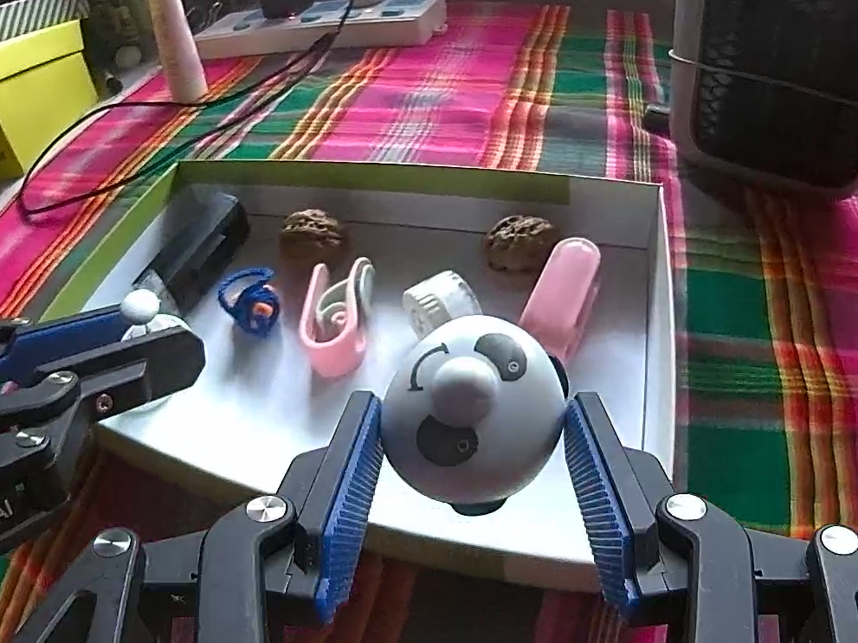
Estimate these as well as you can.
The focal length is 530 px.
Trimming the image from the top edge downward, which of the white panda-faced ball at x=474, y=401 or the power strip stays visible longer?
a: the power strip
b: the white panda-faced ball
b
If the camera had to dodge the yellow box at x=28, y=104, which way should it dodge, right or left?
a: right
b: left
a
